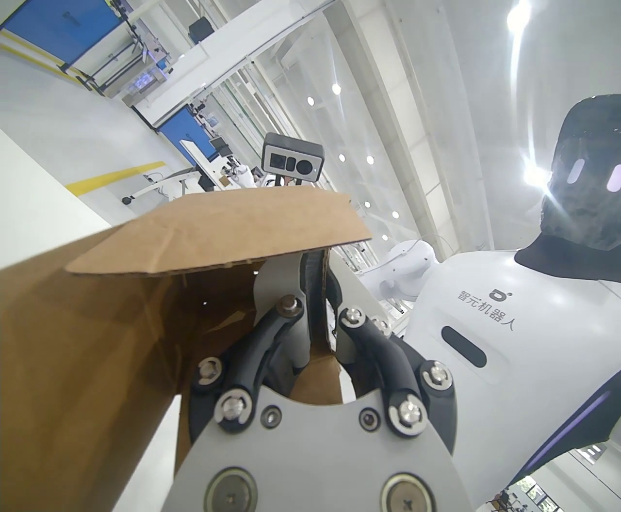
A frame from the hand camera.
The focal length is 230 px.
| farther object (point <387, 36> | point <507, 278>) | point <387, 36> |
| pixel of the thin carton wall | <325, 267> |
| depth to point <230, 117> | 5.39 meters |
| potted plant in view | no |
